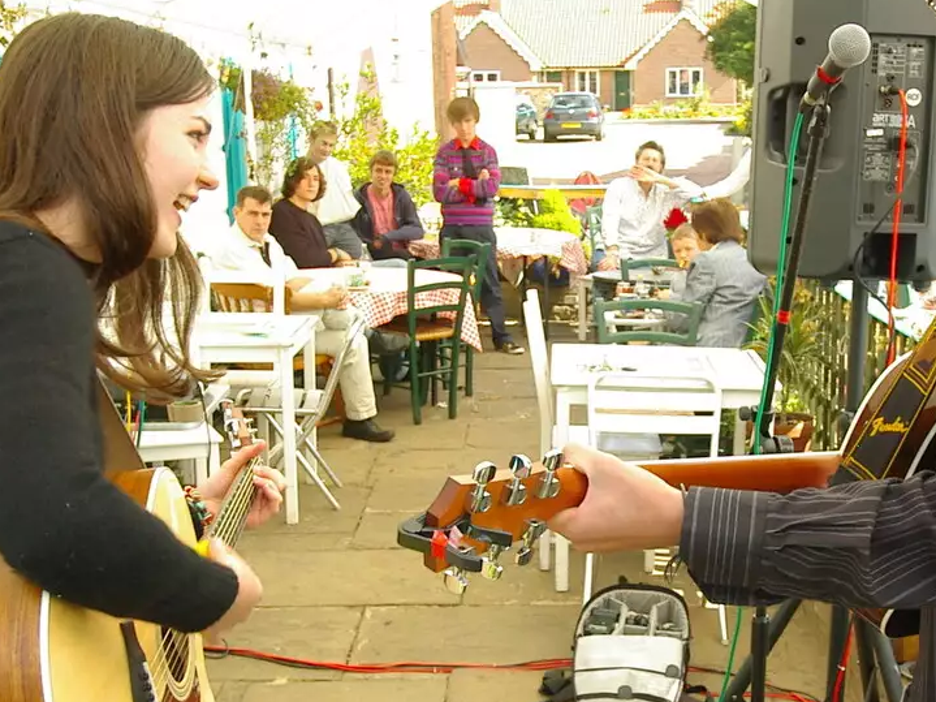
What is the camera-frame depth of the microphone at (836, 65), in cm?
218.0
